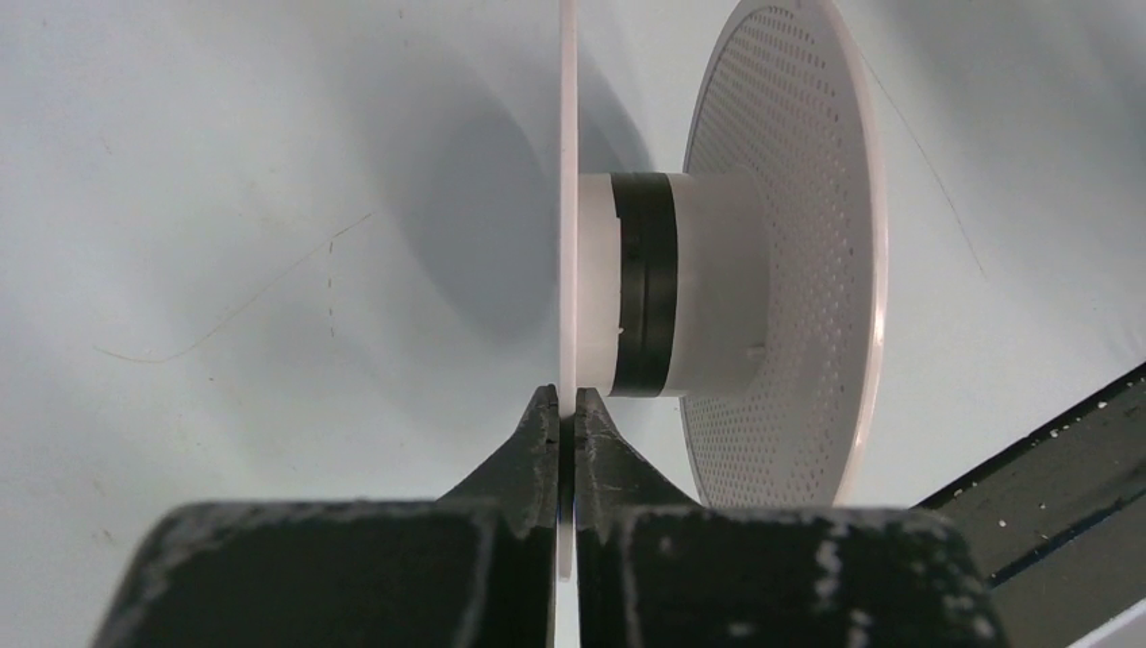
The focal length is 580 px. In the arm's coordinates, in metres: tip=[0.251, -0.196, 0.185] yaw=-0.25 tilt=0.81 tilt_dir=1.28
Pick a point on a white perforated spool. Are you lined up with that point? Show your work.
White perforated spool: pixel (781, 122)
Going straight down, the gripper lands at: (561, 340)
Gap right in the image ≈ 0.060 m
Gap up in the image ≈ 0.074 m
Image right, in the arm's axes = (cos(yaw), sin(yaw)) = (cos(-0.25), sin(-0.25)) = (0.969, -0.247)
Image up, in the arm's axes = (-sin(yaw), cos(yaw)) = (0.247, 0.969)
Move = gap right × image right + gap up × image up = 0.060 × (0.969, -0.247) + 0.074 × (0.247, 0.969) = (0.076, 0.057) m
Goal = tip + move = (0.251, -0.196) + (0.076, 0.057) = (0.327, -0.139) m
Length of the move = √(0.076² + 0.057²) = 0.095 m
Lined up (within 0.02 m)? 0.095 ≥ 0.02, so no
